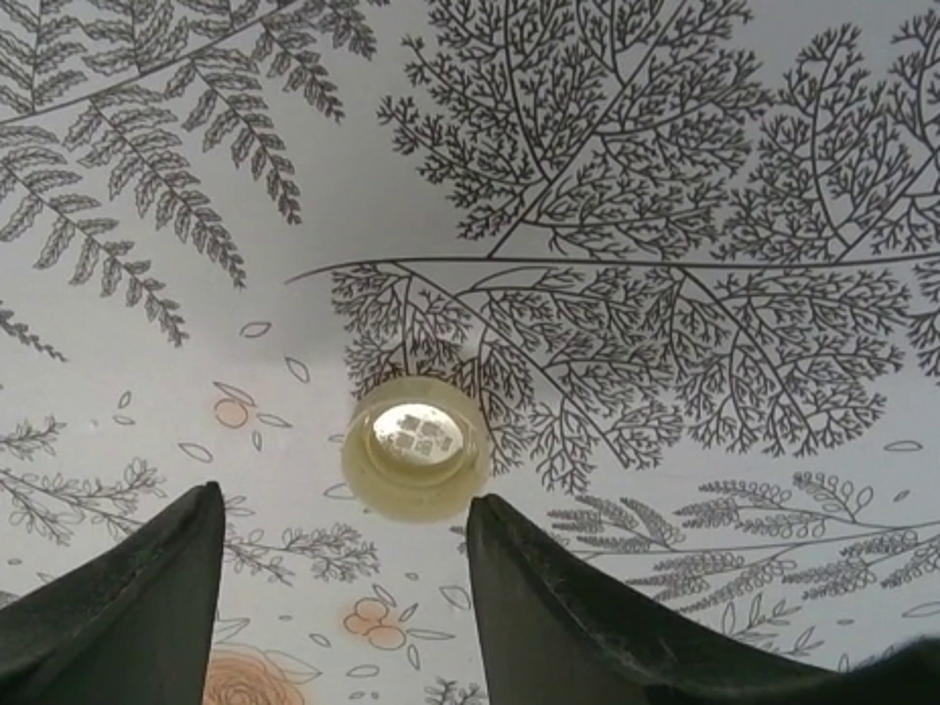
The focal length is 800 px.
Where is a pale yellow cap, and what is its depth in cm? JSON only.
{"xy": [415, 456], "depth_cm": 16.8}
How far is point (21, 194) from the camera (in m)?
0.159
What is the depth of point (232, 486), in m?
0.187
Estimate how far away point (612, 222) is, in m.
0.145
